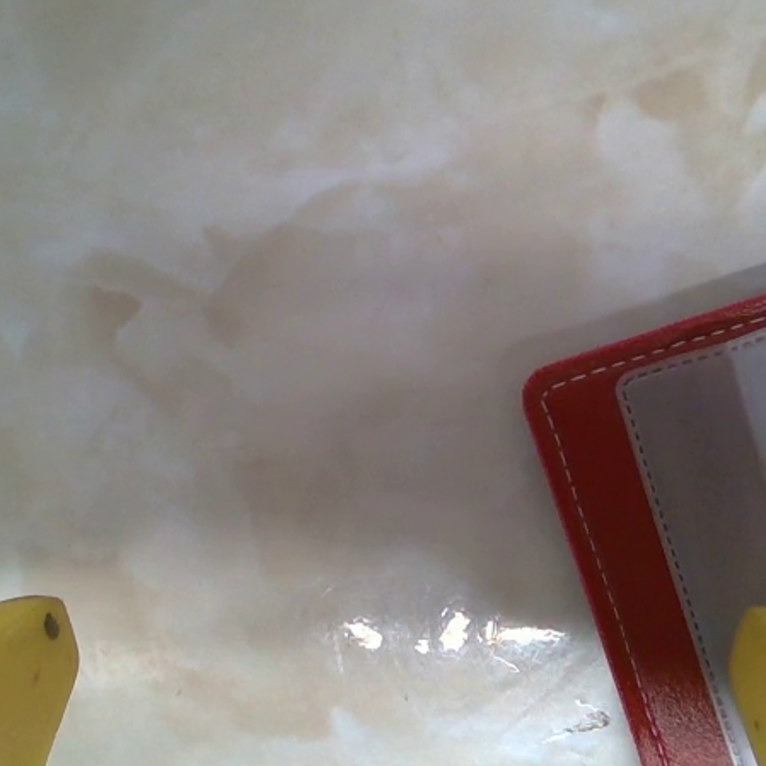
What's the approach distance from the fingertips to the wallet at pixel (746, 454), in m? 0.021 metres
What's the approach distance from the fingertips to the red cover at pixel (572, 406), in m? 0.026 metres
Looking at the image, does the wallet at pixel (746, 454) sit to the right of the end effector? Yes
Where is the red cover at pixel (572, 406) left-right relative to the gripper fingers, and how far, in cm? 2.7 centimetres right
